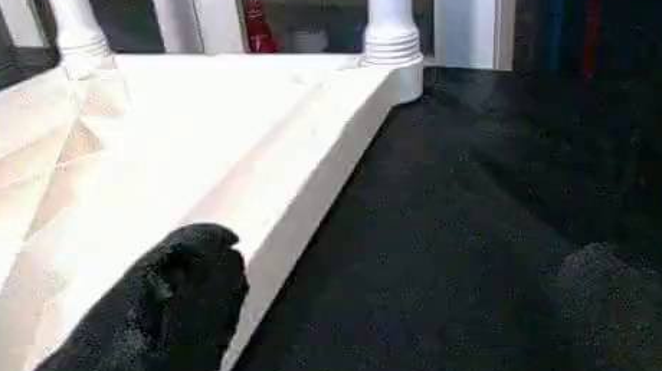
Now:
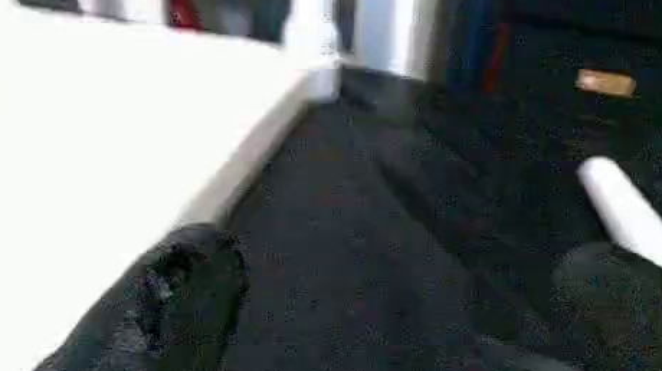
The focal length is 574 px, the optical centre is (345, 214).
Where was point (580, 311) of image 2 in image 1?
on the gripper
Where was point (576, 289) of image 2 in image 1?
on the gripper
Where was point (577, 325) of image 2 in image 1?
on the gripper
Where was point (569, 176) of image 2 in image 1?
out of view
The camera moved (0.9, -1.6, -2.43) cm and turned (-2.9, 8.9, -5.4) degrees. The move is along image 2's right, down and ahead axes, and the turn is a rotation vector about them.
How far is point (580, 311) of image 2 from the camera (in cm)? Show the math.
Match in image 1: it moves with the camera, so can't triangulate
Estimated depth ≈ 8.9 cm
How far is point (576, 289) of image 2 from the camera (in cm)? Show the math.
Match in image 1: it moves with the camera, so can't triangulate
Estimated depth ≈ 9.1 cm
